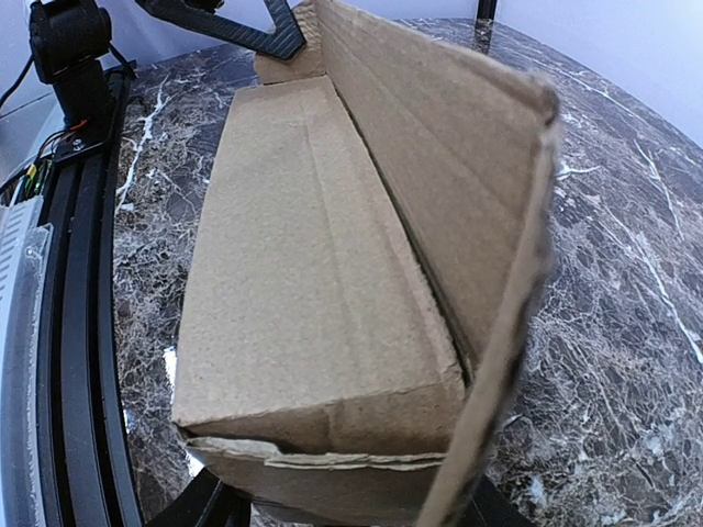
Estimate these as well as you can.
What is the depth value of the point at 51,190 in millimeters? Answer in a sentence.
=> The point at 51,190 sits 279 mm from the camera.
Work out how far the point at 159,378 is from the camera's viewpoint. Report lengths in millimeters. Answer in a sentence.
=> The point at 159,378 appears at a camera distance of 171 mm.
Which lies at the greater depth: the point at 141,97 or the point at 277,188? Answer in a sentence.
=> Of the pair the point at 141,97 and the point at 277,188, the one farther out is the point at 141,97.
what depth is the point at 165,421 at
Report lengths in millimeters. Answer in a sentence.
=> The point at 165,421 lies at roughly 157 mm from the camera.
Compute the depth difference, the point at 77,242 minus the point at 32,419. Report lengths in millimeters. Answer in a sentence.
=> The additional distance from the camera to the point at 77,242, beyond the point at 32,419, is 85 mm.
